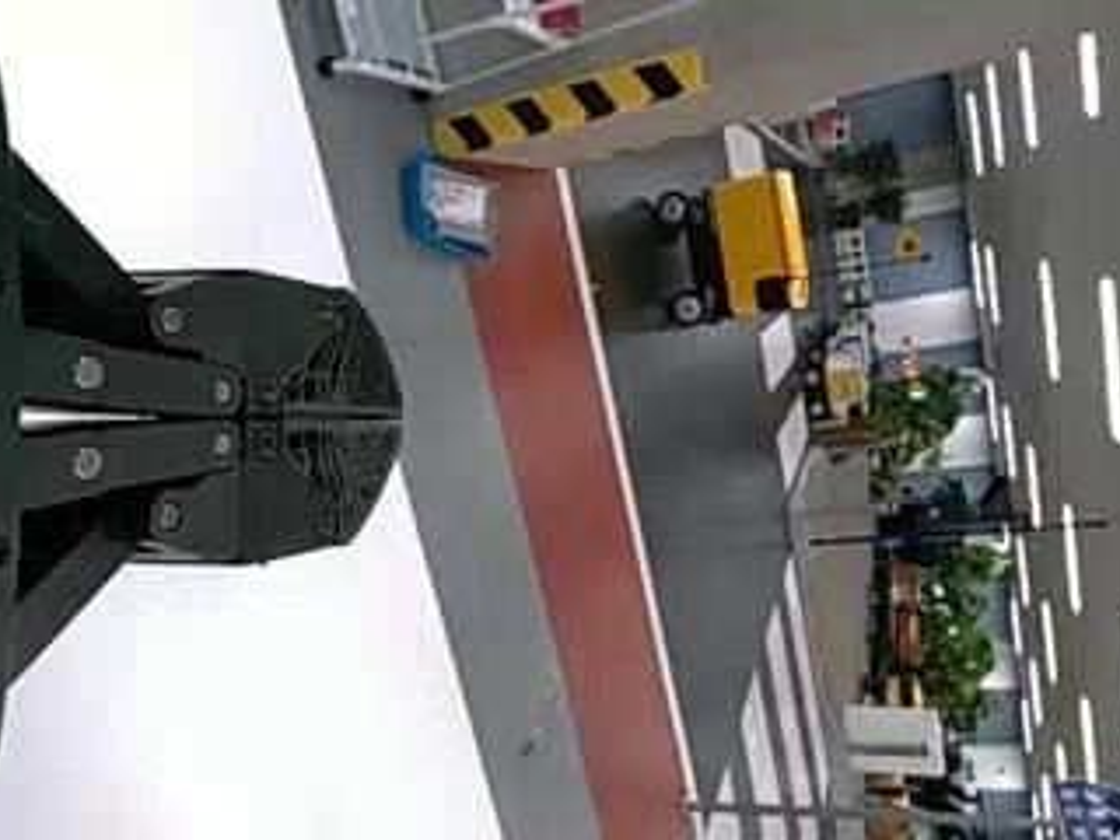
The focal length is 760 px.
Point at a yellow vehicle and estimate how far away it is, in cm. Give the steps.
Position in the image: (740, 222)
Endpoints: (721, 183), (743, 315)
Size in pixels = √((743 - 721)² + (315 - 183)²) = 134 px
Real size ≈ 69.4 cm
Depth = focal length × real size / size in pixels = 760 × 69.4 / 134 = 393.6 cm
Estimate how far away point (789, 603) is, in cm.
626.8
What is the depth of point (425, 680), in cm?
60.5
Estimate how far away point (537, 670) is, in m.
2.349
